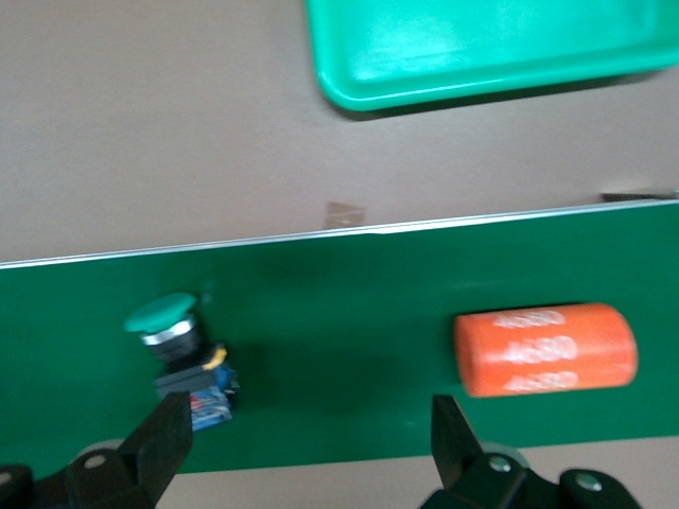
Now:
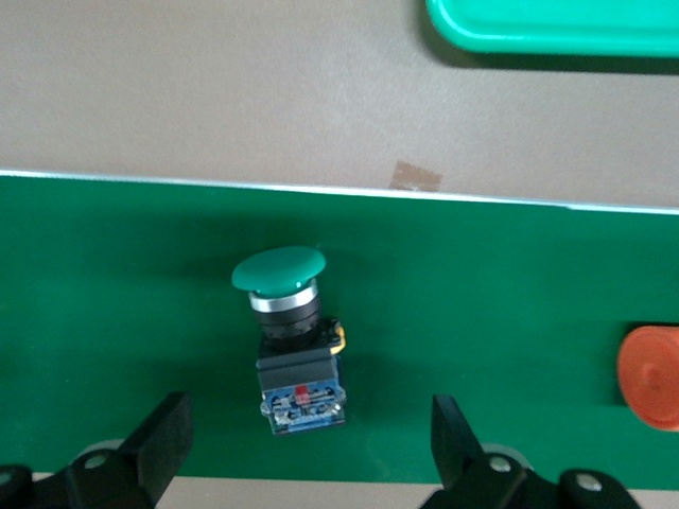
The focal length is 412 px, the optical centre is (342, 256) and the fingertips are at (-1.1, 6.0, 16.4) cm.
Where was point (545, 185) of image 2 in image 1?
[455, 201]
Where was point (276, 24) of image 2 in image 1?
[214, 114]
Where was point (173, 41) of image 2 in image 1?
[136, 142]
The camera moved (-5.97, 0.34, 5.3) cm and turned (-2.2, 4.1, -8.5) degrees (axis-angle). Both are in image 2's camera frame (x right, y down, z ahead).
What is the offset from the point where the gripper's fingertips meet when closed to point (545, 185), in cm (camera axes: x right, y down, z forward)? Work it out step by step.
In image 1: (455, 201)
Lens distortion: small
Without the rotation = (455, 201) rotated by (2.2, -4.1, 8.5) degrees = (432, 201)
Shift in x = 432 - 545 = -113 px
Pixels from centre = 432 - 342 = 90 px
Depth = (focal length * move right - pixels from centre * move ahead) / shift = (412 * (-5.97) - 90 * 5.3) / (-113) = (-2459.64 - 477) / (-113) = -2936.64 / (-113) = 26.0 cm
Right of the camera ~ 13.0 cm
Down from the camera ~ -4.5 cm
Offset = (right, down, depth) - fingertips = (13.0, -4.5, 26.0) - (-1.1, 6.0, 16.4) = (14.1, -10.5, 9.6) cm
Is that point where the fingertips would close? no
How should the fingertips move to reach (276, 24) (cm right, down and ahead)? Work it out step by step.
In image 1: (214, 114)
Lens distortion: small
Without the rotation = (214, 114) rotated by (2.2, -4.1, 8.5) degrees = (204, 72)
Shift in x = 204 - 276 = -72 px
Pixels from centre = 204 - 342 = -138 px
Depth = (focal length * move right - pixels from centre * move ahead) / shift = (412 * (-5.97) - (-138) * 5.3) / (-72) = (-2459.64 - (-731.4)) / (-72) = -1728.24 / (-72) = 24.0 cm
Right of the camera = (x - centre x) * depth / focal length = (276 - 342) * 24.0 / 412 = -3.8 cm
Down from the camera = (y - centre y) * depth / focal length = (24 - 256) * 24.0 / 412 = -13.5 cm
Offset = (right, down, depth) - fingertips = (-3.8, -13.5, 24.0) - (-1.1, 6.0, 16.4) = (-2.7, -19.5, 7.6) cm
Is that point where the fingertips would close? no
